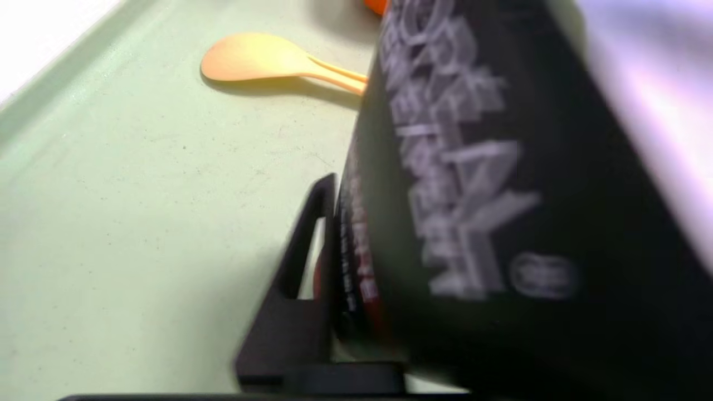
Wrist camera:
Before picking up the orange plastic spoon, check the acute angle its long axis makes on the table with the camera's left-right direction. 1°
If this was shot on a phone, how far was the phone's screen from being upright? 60°
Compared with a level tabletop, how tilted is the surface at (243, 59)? 12°
